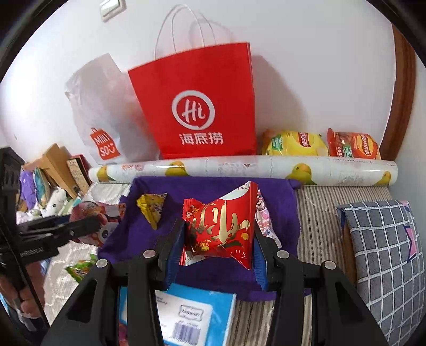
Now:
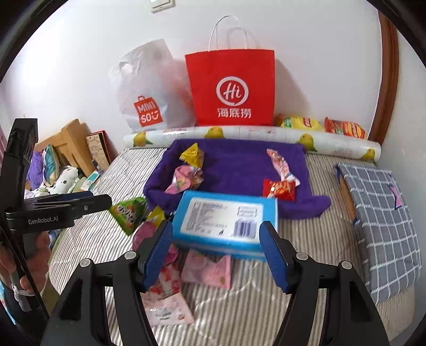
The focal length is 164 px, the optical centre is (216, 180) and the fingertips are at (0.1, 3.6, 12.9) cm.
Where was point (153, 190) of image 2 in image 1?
[106, 253]
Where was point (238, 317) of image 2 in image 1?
out of view
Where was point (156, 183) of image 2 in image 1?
[109, 243]
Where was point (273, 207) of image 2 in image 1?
[229, 302]
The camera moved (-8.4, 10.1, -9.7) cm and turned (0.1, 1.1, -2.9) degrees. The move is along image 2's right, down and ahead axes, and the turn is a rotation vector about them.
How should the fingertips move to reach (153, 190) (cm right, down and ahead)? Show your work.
Same point in image 1: (106, 253)
Lens distortion: too large to triangulate
Depth by eye ≈ 31.3 cm
Right of the camera ≈ -12.6 cm
Down from the camera ≈ 2.0 cm
From the fingertips = (right, down, depth) − fingertips = (-12.6, 2.0, 31.3) − (0.1, 3.6, 12.9) = (-12.7, -1.6, 18.4) cm
Between the fingers? no
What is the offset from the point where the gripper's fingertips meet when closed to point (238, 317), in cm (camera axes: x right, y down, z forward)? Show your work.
Same point in image 1: out of view, so can't triangulate
Depth by eye ≈ 17.2 cm
Right of the camera ≈ 3.2 cm
Down from the camera ≈ 19.5 cm
From the fingertips = (right, down, depth) − fingertips = (3.2, 19.5, 17.2) − (0.1, 3.6, 12.9) = (3.1, 15.9, 4.3) cm
Between the fingers? no
